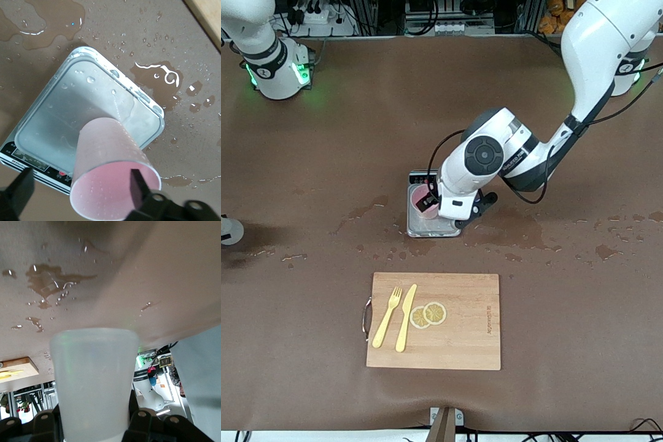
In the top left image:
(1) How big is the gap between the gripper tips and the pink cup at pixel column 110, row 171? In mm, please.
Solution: 34 mm
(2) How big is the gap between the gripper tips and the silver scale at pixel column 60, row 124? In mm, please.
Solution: 72 mm
